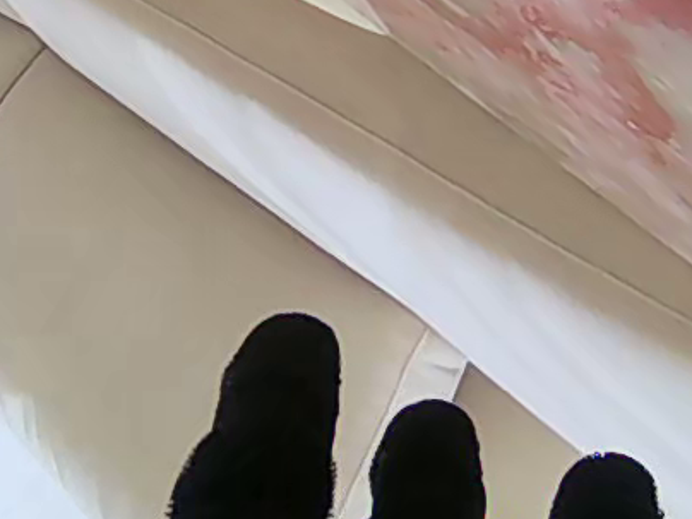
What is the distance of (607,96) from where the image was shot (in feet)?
1.249

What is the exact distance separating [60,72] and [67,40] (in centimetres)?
2.5

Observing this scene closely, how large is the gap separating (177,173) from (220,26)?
111 mm

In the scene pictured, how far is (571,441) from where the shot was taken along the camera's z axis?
0.516 meters

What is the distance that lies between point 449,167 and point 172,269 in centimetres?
18.9

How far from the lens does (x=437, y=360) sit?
21.81 inches

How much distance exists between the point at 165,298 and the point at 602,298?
269mm

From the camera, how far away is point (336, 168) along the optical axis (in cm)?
58.5

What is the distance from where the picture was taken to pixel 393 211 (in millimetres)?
572

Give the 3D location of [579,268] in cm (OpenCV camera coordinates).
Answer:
(13.5, 0.4, 53.8)

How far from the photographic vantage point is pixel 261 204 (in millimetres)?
610

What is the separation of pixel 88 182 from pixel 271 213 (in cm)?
13.3

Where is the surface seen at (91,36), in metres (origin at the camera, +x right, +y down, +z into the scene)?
(-0.179, -0.158, 0.654)

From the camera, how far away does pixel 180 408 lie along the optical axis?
0.576 m

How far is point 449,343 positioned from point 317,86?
0.627 ft

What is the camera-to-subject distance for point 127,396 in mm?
584

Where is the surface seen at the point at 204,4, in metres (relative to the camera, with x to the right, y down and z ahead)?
(-0.101, -0.184, 0.662)

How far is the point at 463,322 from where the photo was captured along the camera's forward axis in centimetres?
54.8
